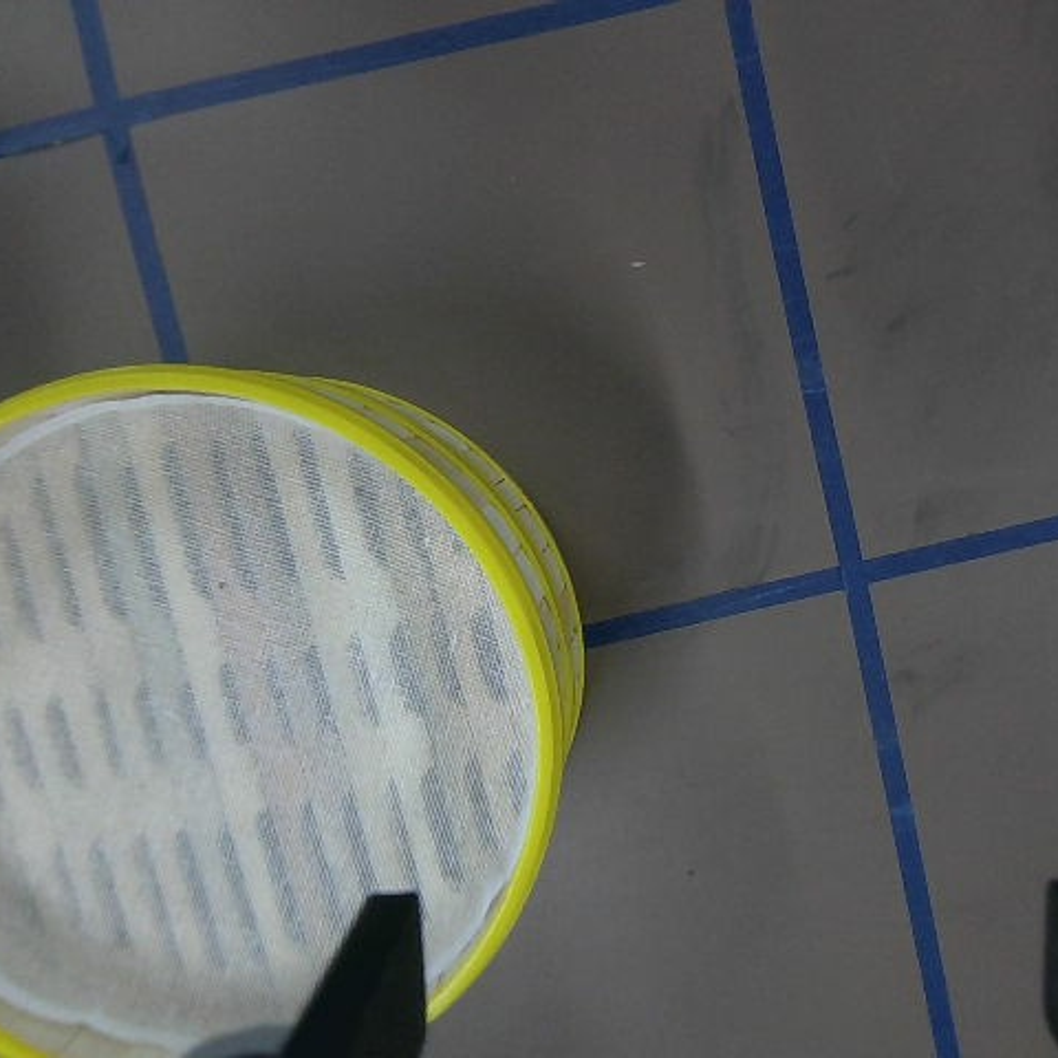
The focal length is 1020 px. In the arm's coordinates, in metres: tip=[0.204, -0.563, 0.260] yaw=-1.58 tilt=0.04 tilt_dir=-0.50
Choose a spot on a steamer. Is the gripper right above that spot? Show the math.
Steamer: at (536, 642)
Going straight down, the gripper lands at: (670, 636)
Gap right in the image ≈ -0.042 m
Gap up in the image ≈ 0.020 m
Image right, in the arm's axes = (cos(yaw), sin(yaw)) = (cos(-1.58), sin(-1.58)) = (-0.009, -1.000)
Image up, in the arm's axes = (-sin(yaw), cos(yaw)) = (1.000, -0.009)
Move = gap right × image right + gap up × image up = -0.042 × (-0.009, -1.000) + 0.020 × (1.000, -0.009) = (0.020, 0.042) m
Target = tip + move = (0.204, -0.563) + (0.020, 0.042) = (0.224, -0.521) m
Distance to move = √(0.020² + 0.042²) = 0.047 m
Lined up (within 0.02 m)? 0.047 ≥ 0.02, so no
